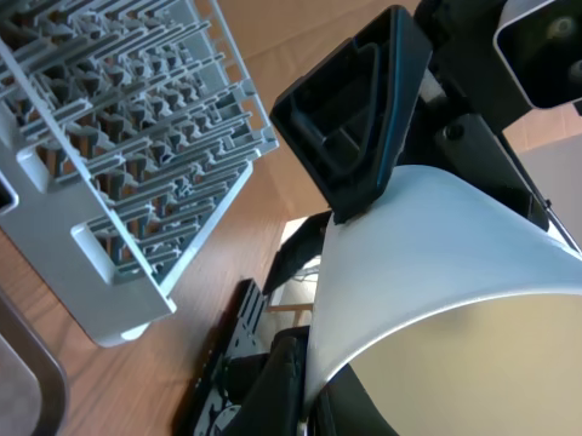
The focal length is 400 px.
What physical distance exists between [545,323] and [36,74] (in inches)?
18.50

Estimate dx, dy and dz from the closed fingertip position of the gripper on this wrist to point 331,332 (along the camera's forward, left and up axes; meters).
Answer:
(-0.025, -0.005, 0.013)

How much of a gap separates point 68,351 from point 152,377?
0.371 ft

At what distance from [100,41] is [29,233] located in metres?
0.26

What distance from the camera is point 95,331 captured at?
38.4 cm

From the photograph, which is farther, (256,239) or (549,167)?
(549,167)

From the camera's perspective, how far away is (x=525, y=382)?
10.2cm

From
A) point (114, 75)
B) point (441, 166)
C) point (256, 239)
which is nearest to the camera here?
point (441, 166)

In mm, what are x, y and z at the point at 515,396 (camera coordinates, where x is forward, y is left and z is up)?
(102, -60, -47)

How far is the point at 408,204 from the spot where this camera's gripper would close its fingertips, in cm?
4.6

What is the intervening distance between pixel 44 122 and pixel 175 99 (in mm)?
335

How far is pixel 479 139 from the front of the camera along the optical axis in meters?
0.17

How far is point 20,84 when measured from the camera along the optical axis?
282 millimetres

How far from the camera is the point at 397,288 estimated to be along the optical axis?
0.213ft

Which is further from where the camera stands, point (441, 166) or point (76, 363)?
point (76, 363)

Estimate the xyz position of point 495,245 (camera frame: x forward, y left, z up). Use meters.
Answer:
(0.066, -0.035, -0.005)

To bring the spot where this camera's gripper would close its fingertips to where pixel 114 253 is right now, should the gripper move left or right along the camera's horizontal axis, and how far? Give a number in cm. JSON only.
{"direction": "left", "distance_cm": 15.8}

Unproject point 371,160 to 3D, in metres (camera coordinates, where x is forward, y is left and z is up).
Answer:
(0.109, -0.023, 0.016)

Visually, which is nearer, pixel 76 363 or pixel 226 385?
pixel 76 363

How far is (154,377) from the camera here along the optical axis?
17.87 inches

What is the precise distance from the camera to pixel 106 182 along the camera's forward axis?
1.511ft

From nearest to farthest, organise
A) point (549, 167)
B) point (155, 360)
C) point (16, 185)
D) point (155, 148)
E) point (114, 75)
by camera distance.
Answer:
1. point (16, 185)
2. point (155, 360)
3. point (114, 75)
4. point (155, 148)
5. point (549, 167)

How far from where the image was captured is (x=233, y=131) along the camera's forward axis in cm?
69.3

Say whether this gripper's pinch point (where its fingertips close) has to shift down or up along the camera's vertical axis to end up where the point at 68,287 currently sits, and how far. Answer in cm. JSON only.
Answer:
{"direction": "down", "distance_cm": 3.0}

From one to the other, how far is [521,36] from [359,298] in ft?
0.45

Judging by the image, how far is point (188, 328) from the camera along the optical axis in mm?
533

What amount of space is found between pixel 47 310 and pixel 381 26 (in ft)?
1.21
